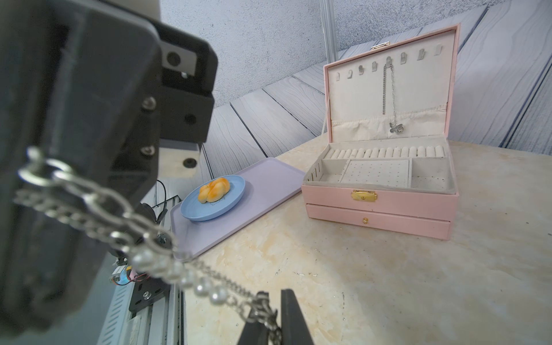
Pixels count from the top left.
Input: Which is the more distant of the pink jewelry box at (379, 197) and the blue plate at (191, 209)?
Output: blue plate
Input: Which is the closer of the two, the point at (292, 239) or the point at (263, 46)?
Output: point at (292, 239)
Input: Is the butterfly pendant at (395, 128) at a shallower depth than the point at (245, 334)? (yes/no)
Output: no
Input: What distance is the point at (359, 195) from the camera at, in mm? A rough figure will do. Digits only.
Output: 306
Input: Tell me which of the point at (183, 217) and the point at (196, 79) sits nearer to the lens.
Output: point at (196, 79)
Input: Give me the depth of the point at (323, 175). Report lengths in mm. A rough figure will do. Digits only.
Output: 429
Input: How much distance lies between the pink jewelry box at (379, 197) and the blue plate at (191, 209), point to point, in mm? A rough figure will do. Digits only.
Output: 472
